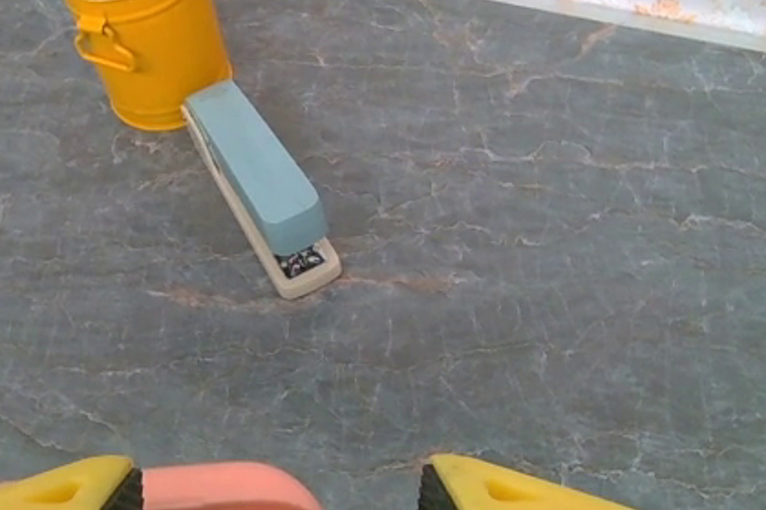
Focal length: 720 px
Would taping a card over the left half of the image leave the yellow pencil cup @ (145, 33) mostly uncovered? no
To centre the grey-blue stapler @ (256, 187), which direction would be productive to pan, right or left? left
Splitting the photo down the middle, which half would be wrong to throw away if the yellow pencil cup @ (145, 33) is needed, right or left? left
